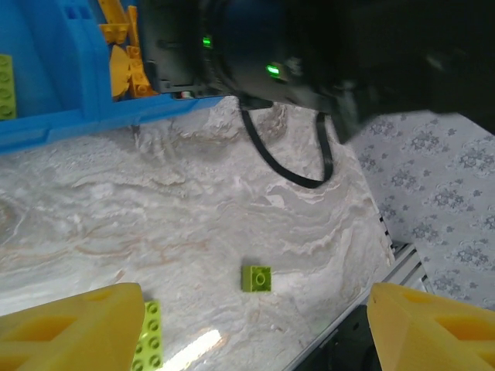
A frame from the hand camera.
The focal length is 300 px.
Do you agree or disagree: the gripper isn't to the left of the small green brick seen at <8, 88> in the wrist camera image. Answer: agree
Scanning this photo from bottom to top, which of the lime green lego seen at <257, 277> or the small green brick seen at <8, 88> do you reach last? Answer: the small green brick
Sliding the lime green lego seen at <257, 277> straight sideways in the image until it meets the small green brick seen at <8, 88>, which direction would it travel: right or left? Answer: left
